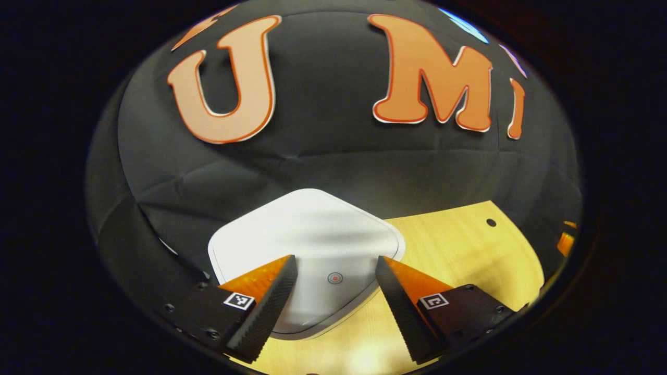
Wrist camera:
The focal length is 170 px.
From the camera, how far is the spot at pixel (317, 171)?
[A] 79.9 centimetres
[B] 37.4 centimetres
B
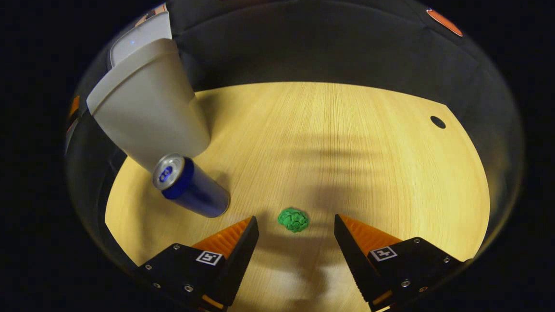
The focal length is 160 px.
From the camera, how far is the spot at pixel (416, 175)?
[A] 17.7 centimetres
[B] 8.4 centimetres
A
